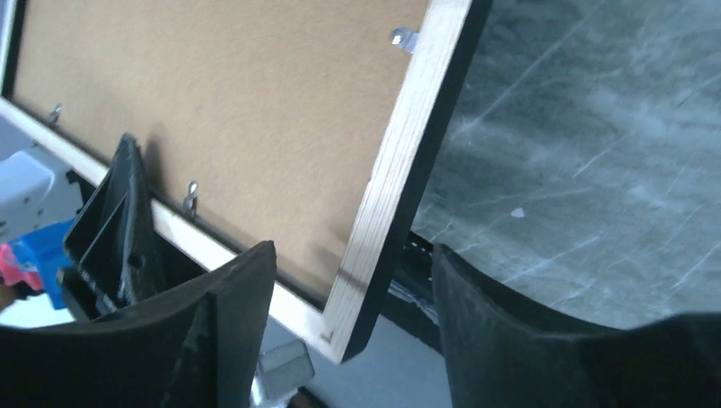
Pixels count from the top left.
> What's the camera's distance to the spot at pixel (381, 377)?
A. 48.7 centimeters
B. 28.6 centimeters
A.
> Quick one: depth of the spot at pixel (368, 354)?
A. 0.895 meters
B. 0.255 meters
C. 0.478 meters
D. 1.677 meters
C.
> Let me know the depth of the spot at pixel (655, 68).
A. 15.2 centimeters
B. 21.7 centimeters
B.
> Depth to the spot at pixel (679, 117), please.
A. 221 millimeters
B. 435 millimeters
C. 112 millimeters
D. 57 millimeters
A.
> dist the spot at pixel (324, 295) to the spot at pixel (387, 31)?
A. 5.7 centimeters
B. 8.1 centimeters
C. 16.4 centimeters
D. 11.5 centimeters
D.
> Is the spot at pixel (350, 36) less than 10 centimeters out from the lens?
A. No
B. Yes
A.
